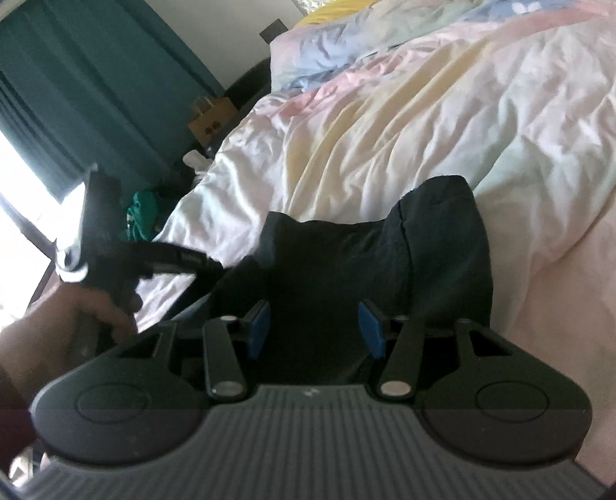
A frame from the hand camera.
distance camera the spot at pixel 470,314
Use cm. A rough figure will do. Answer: 11
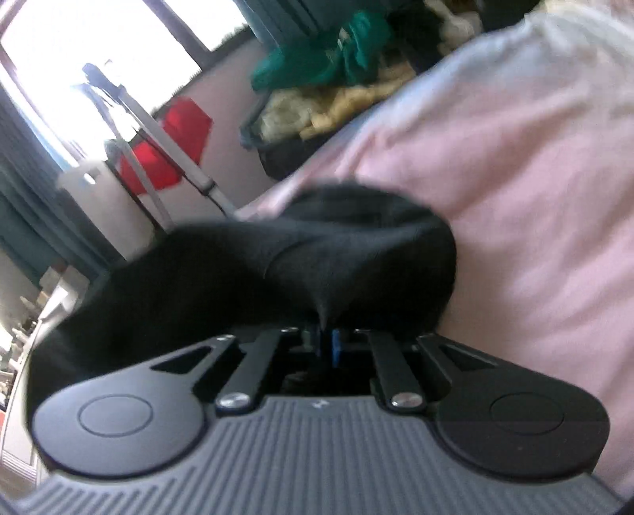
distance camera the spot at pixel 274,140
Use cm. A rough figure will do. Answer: 108
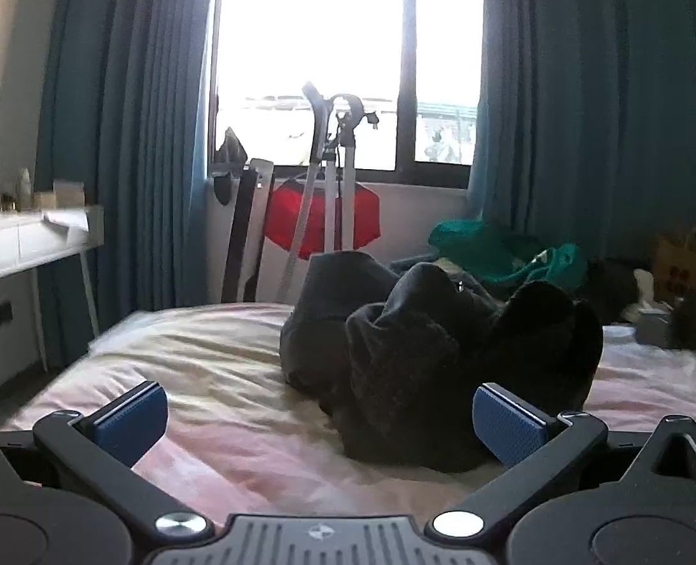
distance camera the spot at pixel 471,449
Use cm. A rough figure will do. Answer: 48
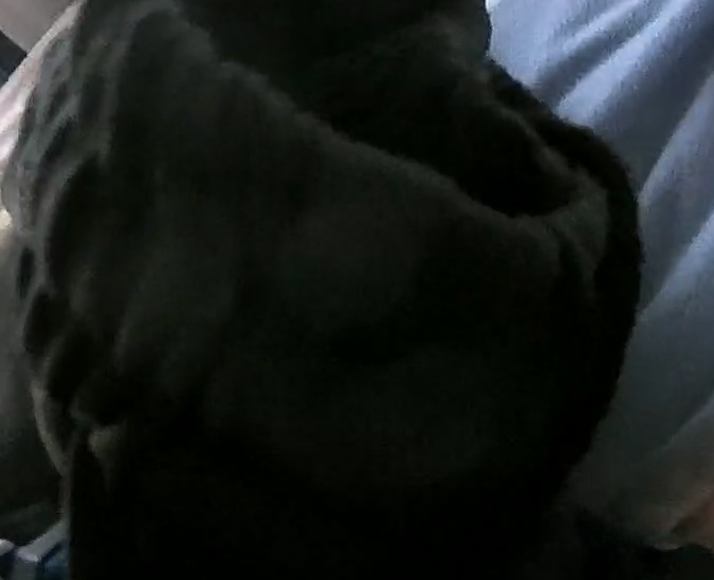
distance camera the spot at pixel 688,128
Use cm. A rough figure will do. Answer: 18
